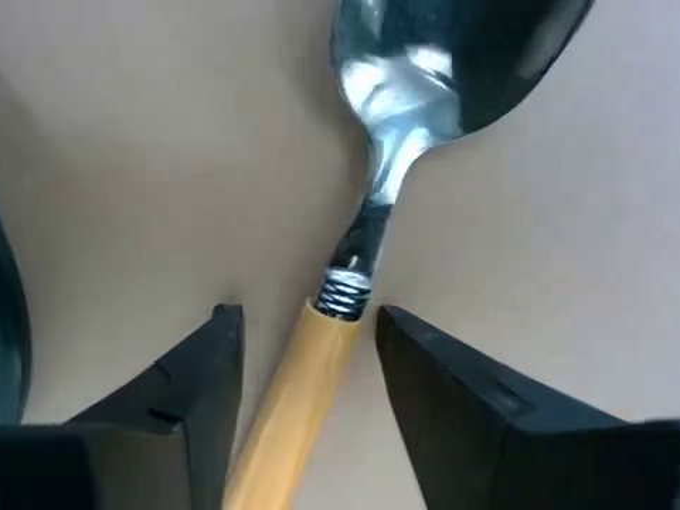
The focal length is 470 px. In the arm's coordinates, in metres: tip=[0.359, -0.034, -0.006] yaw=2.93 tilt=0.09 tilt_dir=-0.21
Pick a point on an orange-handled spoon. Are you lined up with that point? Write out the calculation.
Orange-handled spoon: pixel (323, 353)
Where the gripper would land: (325, 333)
Error right in the image ≈ 0.000 m
Error up in the image ≈ 0.001 m
Image right, in the arm's axes = (cos(yaw), sin(yaw)) = (cos(2.93), sin(2.93)) = (-0.978, 0.210)
Image up, in the arm's axes = (-sin(yaw), cos(yaw)) = (-0.210, -0.978)
Move = error right × image right + error up × image up = 0.000 × (-0.978, 0.210) + 0.001 × (-0.210, -0.978) = (0.000, -0.001) m
Goal = tip + move = (0.359, -0.034) + (0.000, -0.001) = (0.359, -0.035) m
Length of the move = √(0.000² + (-0.001)²) = 0.001 m
Lined up (within 0.02 m)? 0.001 < 0.02, so yes
